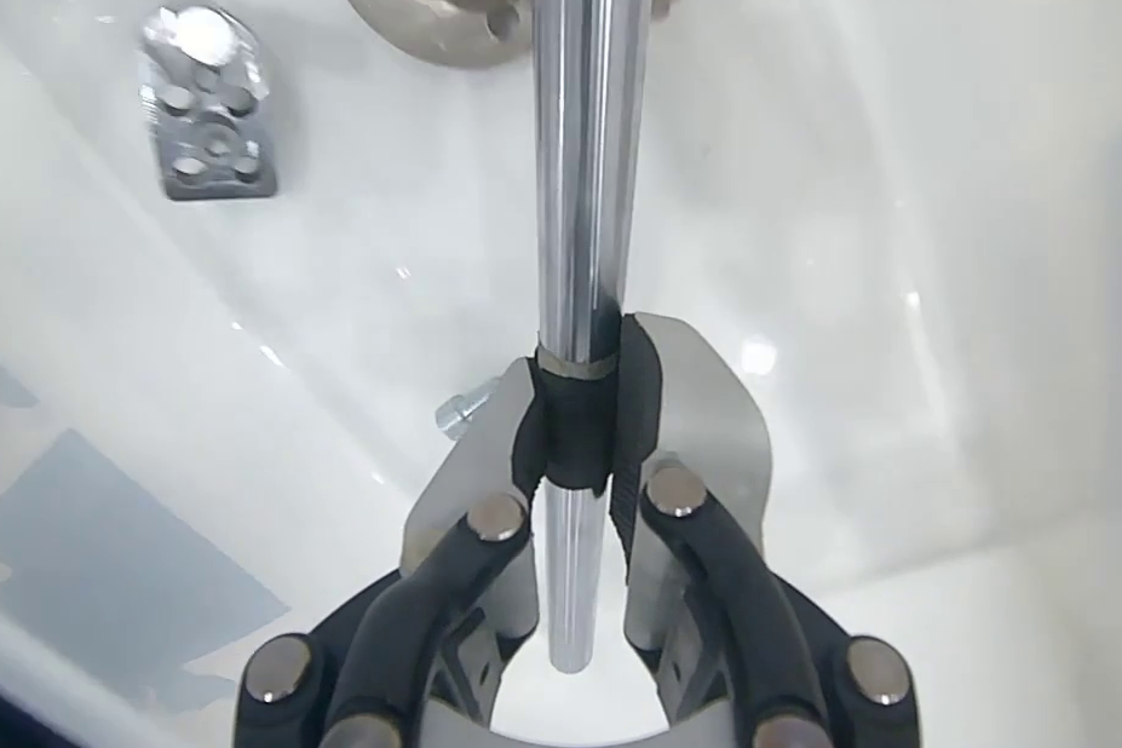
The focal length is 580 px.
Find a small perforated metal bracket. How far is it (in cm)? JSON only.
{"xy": [208, 107], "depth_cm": 13.3}
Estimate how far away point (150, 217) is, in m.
0.159
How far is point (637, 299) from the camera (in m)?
0.159
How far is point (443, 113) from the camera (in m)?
0.138
